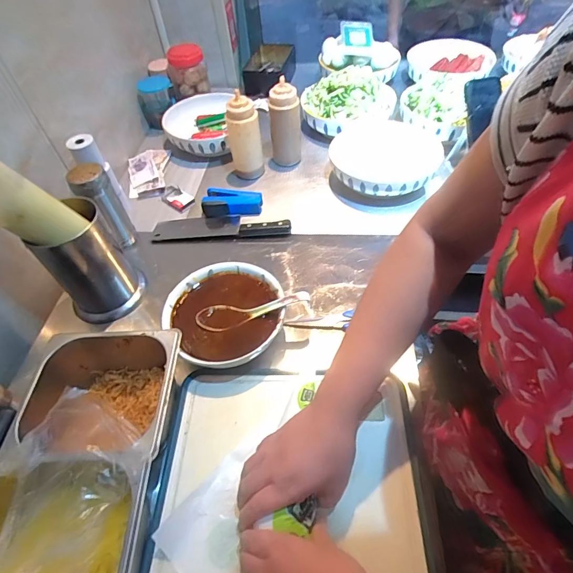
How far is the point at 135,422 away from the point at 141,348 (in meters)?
0.09

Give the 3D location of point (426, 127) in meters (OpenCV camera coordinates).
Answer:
(0.317, -0.360, 0.846)

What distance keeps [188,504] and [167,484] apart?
0.116 ft

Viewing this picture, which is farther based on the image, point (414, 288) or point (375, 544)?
point (375, 544)

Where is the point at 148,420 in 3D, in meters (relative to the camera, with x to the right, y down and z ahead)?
(-0.173, 0.168, 0.467)

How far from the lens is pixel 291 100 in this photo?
76.6 centimetres

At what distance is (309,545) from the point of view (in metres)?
0.33

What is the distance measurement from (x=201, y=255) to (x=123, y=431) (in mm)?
366

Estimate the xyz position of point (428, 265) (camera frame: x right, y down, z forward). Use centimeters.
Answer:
(13.8, -2.1, 36.2)

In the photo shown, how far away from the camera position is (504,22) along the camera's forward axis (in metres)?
1.21

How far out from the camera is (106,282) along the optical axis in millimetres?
602

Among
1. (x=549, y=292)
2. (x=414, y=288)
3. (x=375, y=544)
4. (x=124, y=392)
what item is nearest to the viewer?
(x=549, y=292)

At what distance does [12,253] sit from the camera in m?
0.59

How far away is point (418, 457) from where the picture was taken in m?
0.45

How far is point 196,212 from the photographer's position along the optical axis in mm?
787

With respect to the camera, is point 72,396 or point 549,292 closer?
point 549,292

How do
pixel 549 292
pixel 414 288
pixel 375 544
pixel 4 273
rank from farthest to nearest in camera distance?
pixel 4 273 → pixel 375 544 → pixel 414 288 → pixel 549 292

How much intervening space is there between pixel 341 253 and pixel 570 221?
505 millimetres

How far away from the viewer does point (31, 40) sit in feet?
2.03

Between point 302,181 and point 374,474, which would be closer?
point 374,474

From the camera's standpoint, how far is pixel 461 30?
119.8 cm

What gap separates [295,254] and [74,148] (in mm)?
439

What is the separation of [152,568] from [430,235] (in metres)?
0.45
